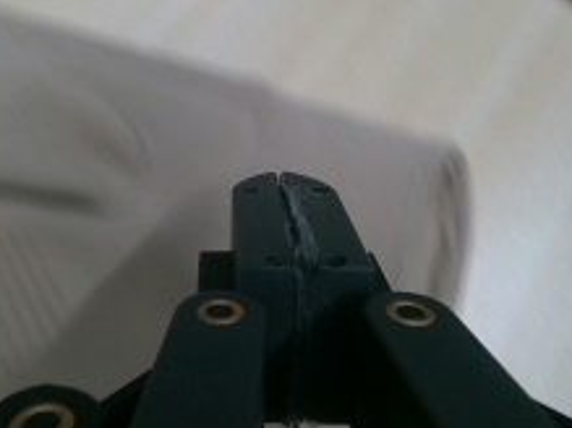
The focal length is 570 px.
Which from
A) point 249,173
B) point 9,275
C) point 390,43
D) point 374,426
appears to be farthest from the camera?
point 390,43

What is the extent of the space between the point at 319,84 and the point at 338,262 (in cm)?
8.7

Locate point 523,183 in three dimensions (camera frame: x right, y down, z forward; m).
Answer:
(0.065, -0.009, 0.163)

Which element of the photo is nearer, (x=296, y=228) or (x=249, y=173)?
(x=296, y=228)

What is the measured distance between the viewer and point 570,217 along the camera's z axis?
0.534 ft

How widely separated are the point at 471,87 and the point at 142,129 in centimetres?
9.6

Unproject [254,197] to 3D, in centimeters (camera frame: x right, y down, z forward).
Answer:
(-0.6, -0.3, 9.8)

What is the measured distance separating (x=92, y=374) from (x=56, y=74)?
7.7 cm

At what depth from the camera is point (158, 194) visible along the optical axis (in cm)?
13.8

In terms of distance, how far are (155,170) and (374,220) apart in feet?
0.19

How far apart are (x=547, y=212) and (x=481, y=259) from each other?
2.6 cm

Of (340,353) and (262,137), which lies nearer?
(340,353)

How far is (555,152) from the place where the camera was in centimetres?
16.9

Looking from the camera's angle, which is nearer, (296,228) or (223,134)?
(296,228)

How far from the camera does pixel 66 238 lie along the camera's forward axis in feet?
0.42

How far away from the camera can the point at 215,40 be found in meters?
0.16

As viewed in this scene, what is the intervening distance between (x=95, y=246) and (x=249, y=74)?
0.06 m

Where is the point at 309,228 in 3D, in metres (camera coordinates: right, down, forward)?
(0.003, 0.002, 0.090)

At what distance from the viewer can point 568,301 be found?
154 mm

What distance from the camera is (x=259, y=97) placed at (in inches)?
6.05

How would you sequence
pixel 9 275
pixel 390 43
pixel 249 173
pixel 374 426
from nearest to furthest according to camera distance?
pixel 374 426 < pixel 9 275 < pixel 249 173 < pixel 390 43

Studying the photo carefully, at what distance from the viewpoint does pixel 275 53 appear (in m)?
0.16

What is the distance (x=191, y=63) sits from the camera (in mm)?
153
